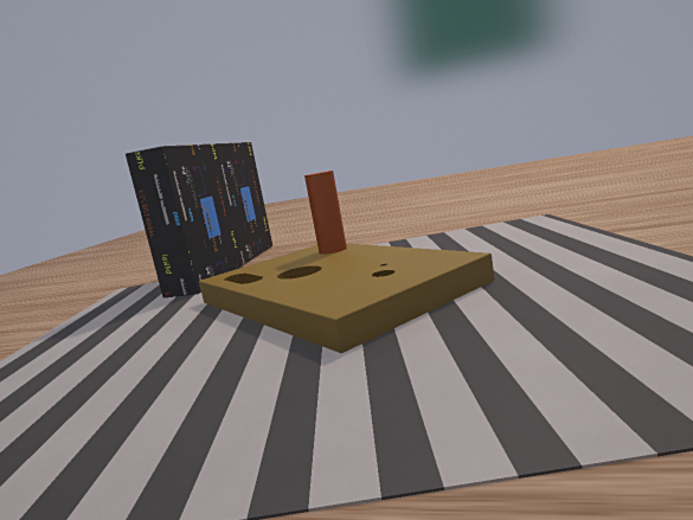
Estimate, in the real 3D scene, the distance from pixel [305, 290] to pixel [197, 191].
8.0 in.
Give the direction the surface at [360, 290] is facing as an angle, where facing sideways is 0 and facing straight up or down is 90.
90 deg.
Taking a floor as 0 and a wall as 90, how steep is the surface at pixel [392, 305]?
90 deg.
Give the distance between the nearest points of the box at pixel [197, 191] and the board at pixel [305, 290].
1.4 in.
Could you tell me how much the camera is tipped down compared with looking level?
12 deg.
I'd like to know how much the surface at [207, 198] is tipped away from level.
90 deg.
